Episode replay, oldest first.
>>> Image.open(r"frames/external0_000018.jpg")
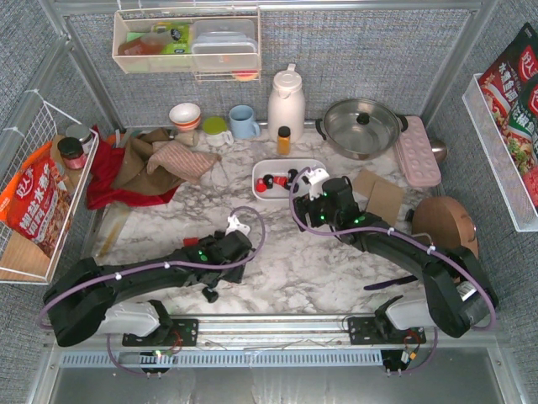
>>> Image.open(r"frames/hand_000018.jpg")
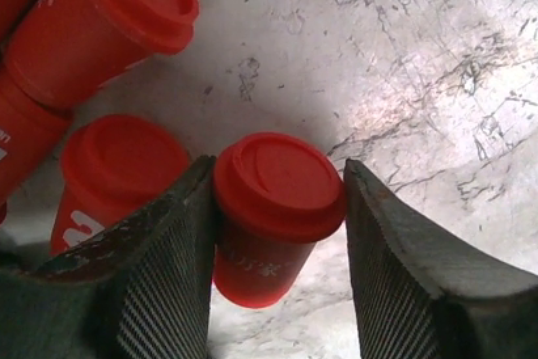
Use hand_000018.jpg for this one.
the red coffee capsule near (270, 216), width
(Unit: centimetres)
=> 3.1 cm
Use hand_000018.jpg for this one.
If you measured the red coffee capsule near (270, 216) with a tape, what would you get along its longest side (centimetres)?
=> 4.8 cm
